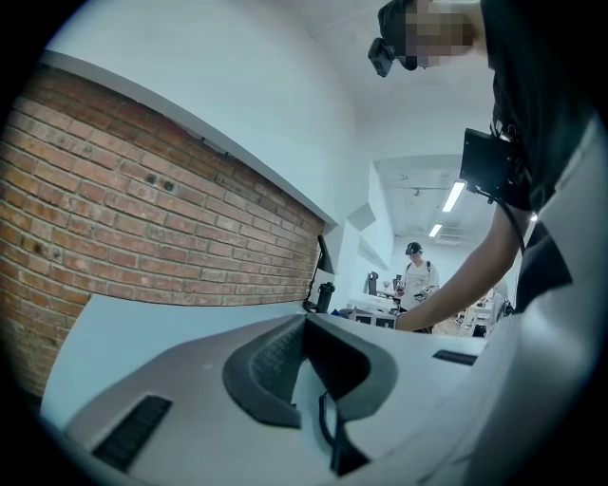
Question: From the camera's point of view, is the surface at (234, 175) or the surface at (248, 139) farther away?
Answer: the surface at (234, 175)

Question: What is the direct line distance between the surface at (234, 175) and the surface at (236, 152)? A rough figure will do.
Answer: approximately 0.12m

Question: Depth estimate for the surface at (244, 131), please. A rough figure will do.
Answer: approximately 0.45m

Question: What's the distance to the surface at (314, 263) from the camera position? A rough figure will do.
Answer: approximately 1.17m

